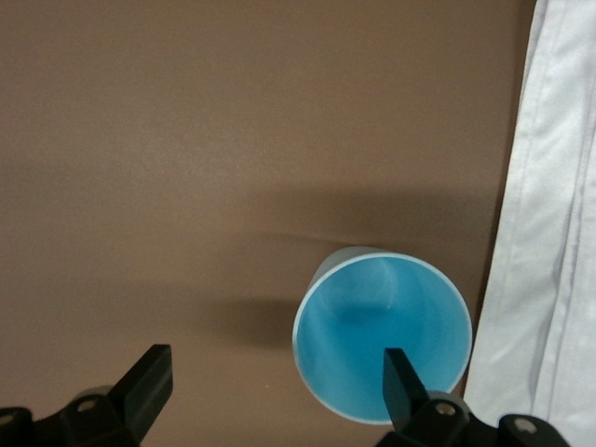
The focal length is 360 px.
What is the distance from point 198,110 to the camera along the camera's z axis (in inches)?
8.81

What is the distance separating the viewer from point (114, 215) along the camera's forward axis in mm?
232

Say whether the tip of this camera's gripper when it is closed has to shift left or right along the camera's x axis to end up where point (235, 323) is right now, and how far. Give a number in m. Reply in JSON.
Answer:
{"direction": "left", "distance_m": 0.033}

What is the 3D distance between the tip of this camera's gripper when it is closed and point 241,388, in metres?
0.096

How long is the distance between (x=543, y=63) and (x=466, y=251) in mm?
122

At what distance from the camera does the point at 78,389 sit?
9.64 inches

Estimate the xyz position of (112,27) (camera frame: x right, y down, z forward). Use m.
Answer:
(-0.116, -0.123, 0.219)

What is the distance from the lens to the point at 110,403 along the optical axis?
107 millimetres

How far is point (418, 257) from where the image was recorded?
0.232 meters

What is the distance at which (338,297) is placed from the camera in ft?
0.770

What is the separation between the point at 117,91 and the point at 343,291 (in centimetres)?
19.0

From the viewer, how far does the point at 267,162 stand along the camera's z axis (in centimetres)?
22.7

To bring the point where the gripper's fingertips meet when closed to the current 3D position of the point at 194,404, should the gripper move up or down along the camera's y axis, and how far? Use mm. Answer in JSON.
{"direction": "down", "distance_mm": 59}

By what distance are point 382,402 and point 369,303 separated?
0.075 m

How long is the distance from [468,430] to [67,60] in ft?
0.910

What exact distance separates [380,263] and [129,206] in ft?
0.541

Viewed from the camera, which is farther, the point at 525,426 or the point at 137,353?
the point at 137,353

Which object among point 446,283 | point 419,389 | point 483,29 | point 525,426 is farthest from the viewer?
point 483,29

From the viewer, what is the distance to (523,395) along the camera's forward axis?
0.782ft

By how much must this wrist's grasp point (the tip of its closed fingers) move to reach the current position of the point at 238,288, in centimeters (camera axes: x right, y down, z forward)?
(-3.0, -2.3, 7.1)

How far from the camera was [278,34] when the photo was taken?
21.8 centimetres

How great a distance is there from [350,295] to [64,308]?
19.0 cm

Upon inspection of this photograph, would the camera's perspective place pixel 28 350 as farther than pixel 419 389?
Yes

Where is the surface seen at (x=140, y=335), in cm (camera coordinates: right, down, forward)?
(-10.8, 7.2, 24.0)

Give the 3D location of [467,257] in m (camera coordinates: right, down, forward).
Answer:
(0.107, 0.019, 0.231)

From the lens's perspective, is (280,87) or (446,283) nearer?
(446,283)

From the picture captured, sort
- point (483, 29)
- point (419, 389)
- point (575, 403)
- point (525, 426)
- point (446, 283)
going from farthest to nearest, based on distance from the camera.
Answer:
point (575, 403), point (483, 29), point (446, 283), point (419, 389), point (525, 426)
